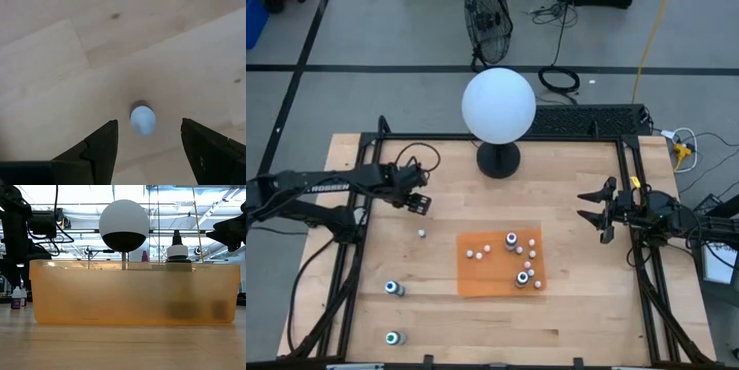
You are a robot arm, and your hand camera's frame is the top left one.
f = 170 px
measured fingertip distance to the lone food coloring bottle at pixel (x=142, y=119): 0.5 in
